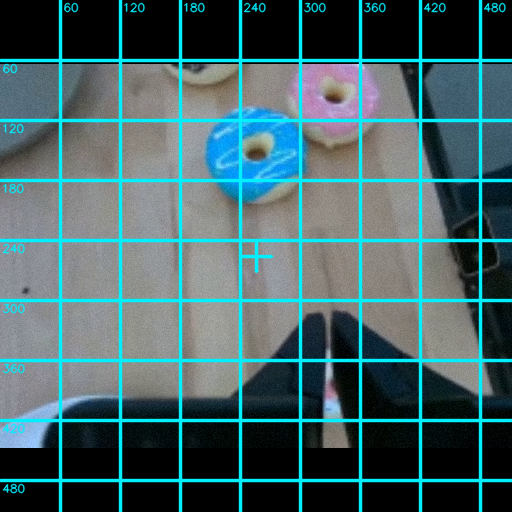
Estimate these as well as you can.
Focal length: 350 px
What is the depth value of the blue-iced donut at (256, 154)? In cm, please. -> 29.8
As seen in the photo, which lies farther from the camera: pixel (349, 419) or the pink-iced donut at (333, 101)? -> pink-iced donut at (333, 101)
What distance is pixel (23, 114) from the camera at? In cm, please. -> 32.5
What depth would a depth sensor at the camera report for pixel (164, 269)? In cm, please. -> 28.5
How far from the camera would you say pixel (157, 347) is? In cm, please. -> 26.8
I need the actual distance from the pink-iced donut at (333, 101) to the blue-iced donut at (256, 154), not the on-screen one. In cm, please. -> 8.8
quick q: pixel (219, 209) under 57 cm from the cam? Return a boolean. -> True
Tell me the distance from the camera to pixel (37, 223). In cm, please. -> 30.1
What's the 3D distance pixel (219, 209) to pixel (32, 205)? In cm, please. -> 15.4
